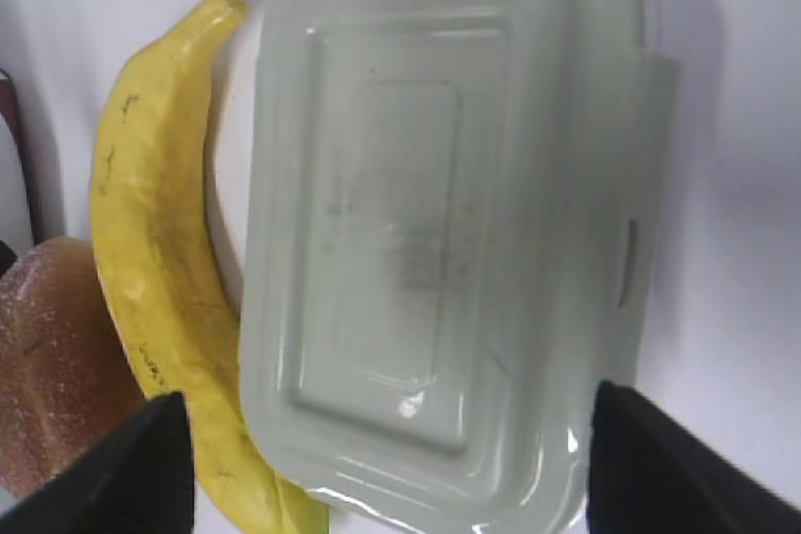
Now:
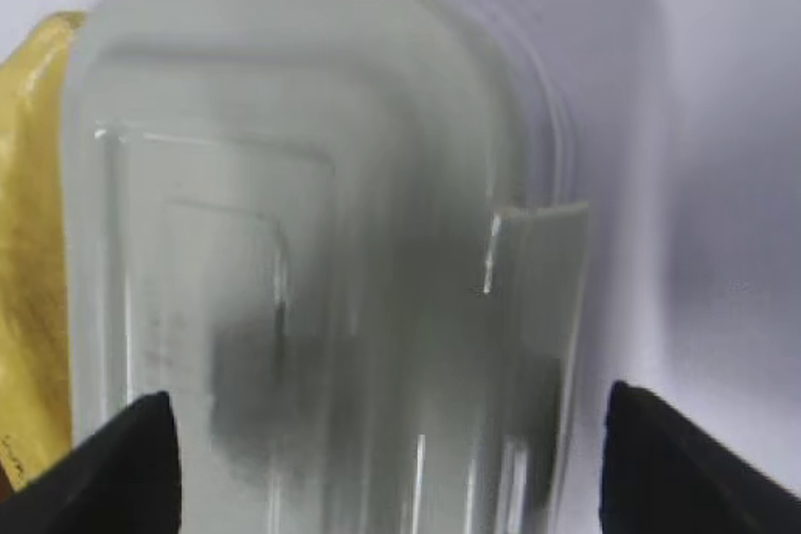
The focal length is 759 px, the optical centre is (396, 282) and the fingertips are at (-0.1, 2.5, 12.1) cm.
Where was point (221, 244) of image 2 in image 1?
[408, 107]
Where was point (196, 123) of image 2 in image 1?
[399, 14]
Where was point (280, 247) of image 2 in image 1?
[456, 102]
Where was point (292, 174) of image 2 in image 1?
[475, 43]
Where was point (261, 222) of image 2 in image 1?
[445, 87]
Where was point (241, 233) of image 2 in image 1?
[425, 98]
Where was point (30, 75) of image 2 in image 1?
[187, 44]
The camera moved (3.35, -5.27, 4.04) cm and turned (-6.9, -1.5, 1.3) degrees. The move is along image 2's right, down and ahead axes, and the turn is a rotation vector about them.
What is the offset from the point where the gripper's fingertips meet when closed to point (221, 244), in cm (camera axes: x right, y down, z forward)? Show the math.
Match in image 1: (408, 107)
Lens distortion: small
With the camera's turn undone = (408, 107) rotated by (6.9, 1.5, -1.3) degrees = (424, 7)
Shift in y = 7 − 244 = -237 px
Pixels from centre = 7 − 282 = -275 px
Depth = (focal length × move down − pixels from centre × move ahead) ÷ shift = (759 × (-5.27) − (-275) × 4.04) ÷ (-237) = (-3999.93 − (-1111)) ÷ (-237) = -2888.93 ÷ (-237) = 12.2 cm
Right of the camera = (x − centre x) × depth ÷ focal length = (221 − 396) × 12.2 ÷ 759 = -2.8 cm
Down from the camera = (y − centre y) × depth ÷ focal length = (244 − 282) × 12.2 ÷ 759 = -0.6 cm
From the fingertips = (right, down, depth) − fingertips = (-2.8, -0.6, 12.2) − (-0.1, 2.5, 12.1) = (-2.7, -3.1, 0.1) cm
Between the fingers? no
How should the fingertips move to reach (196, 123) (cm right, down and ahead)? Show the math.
Match in image 1: (399, 14)
Lens distortion: small
With the camera's turn undone = (399, 14) rotated by (6.9, 1.5, -1.3) degrees = (412, -94)
Shift in y = -94 − 123 = -217 px
Pixels from centre = -94 − 282 = -376 px
Depth = (focal length × move down − pixels from centre × move ahead) ÷ shift = (759 × (-5.27) − (-376) × 4.04) ÷ (-217) = (-3999.93 − (-1519.04)) ÷ (-217) = -2480.89 ÷ (-217) = 11.4 cm
Right of the camera = (x − centre x) × depth ÷ focal length = (196 − 396) × 11.4 ÷ 759 = -3.0 cm
Down from the camera = (y − centre y) × depth ÷ focal length = (123 − 282) × 11.4 ÷ 759 = -2.4 cm
From the fingertips = (right, down, depth) − fingertips = (-3.0, -2.4, 11.4) − (-0.1, 2.5, 12.1) = (-2.9, -4.9, -0.7) cm
Between the fingers? no
